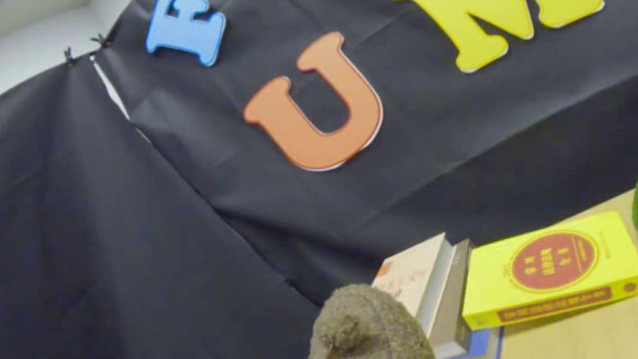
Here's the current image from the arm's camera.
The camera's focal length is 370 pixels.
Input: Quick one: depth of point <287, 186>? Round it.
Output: Somewhere near 100 centimetres.
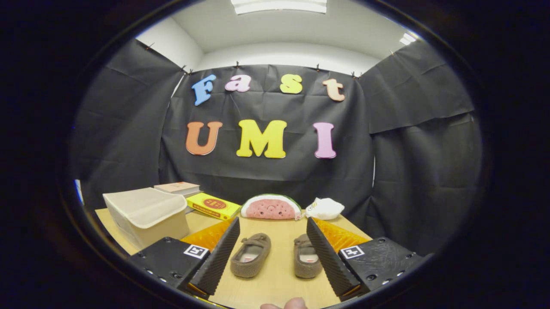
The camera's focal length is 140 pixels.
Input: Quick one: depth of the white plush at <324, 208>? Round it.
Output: Somewhere near 60 centimetres.
